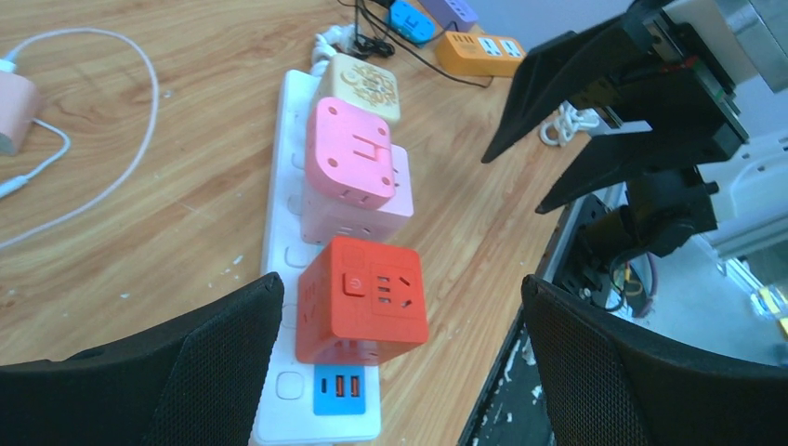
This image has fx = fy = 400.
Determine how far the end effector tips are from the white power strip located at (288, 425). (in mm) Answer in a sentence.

Distance is 134 millimetres.

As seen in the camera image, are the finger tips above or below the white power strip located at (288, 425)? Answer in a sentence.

In the camera image, the finger tips are above the white power strip located at (288, 425).

